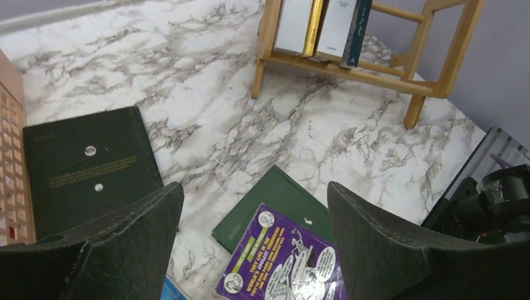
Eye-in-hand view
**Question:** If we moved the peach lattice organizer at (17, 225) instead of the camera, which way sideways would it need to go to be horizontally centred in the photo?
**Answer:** right

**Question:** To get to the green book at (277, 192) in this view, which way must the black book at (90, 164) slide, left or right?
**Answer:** right

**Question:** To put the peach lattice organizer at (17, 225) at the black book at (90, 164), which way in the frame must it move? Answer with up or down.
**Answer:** up

